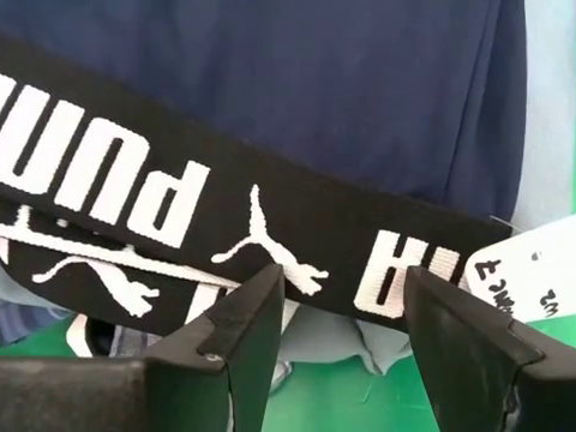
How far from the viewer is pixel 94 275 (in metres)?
0.113

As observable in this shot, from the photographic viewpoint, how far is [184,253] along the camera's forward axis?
4.46 inches

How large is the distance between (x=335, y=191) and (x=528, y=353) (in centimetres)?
7.1

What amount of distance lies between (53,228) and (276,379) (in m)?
0.096

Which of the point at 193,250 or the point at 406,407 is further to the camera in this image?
the point at 406,407

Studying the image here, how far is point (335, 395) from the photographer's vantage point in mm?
152

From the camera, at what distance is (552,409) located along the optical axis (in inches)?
1.98

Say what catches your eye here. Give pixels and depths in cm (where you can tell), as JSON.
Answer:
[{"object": "white tag", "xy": [541, 264]}, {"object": "black lettered waistband", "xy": [153, 204], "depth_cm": 11.4}]

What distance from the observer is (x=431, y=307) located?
0.087 meters

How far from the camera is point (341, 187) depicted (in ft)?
0.395

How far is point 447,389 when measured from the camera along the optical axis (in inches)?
3.17

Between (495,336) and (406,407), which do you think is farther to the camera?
(406,407)

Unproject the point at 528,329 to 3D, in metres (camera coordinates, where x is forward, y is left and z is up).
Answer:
(0.068, -0.043, -0.020)

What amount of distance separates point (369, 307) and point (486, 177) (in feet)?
0.218

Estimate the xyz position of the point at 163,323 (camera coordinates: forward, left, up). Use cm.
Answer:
(11.3, 3.6, -3.1)

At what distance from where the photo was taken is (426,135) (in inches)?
5.46

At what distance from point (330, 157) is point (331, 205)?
26 mm

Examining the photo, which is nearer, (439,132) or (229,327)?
(229,327)
